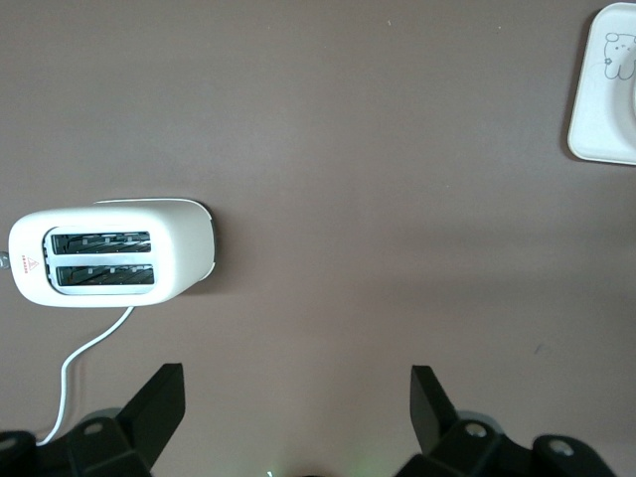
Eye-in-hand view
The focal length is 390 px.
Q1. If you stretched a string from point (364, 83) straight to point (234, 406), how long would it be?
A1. 58.4 cm

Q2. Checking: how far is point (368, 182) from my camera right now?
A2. 61.1 cm

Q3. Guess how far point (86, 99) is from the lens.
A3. 60.7 cm

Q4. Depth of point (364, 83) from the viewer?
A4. 58.9 cm

